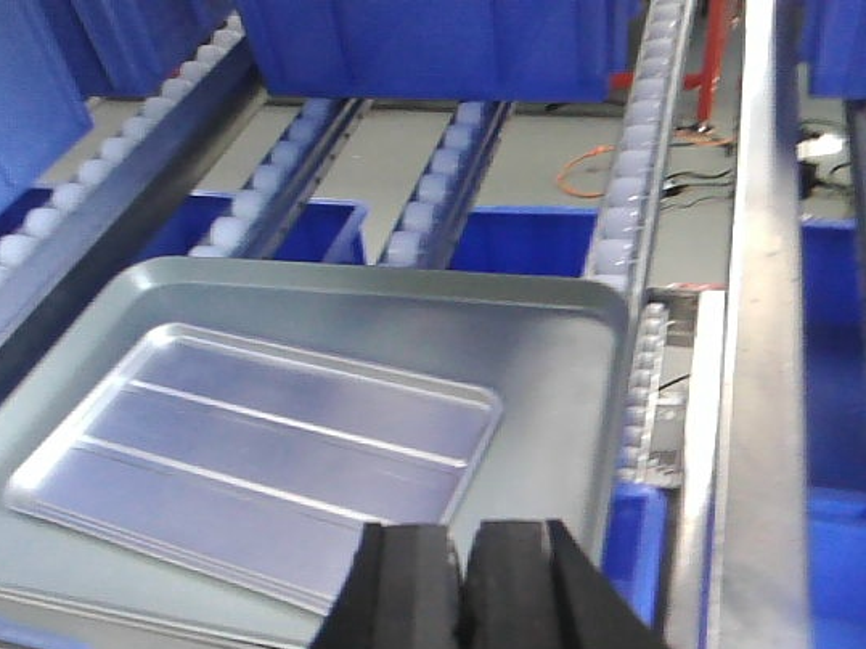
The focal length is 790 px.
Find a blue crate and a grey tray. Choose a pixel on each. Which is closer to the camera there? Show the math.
Blue crate: pixel (407, 48), depth ≈ 65.3 cm
Grey tray: pixel (34, 590), depth ≈ 38.0 cm
Depths: 38.0 < 65.3
Closer: grey tray
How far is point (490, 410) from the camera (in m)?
0.425
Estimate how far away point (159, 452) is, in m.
0.437
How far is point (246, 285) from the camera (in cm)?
53.9
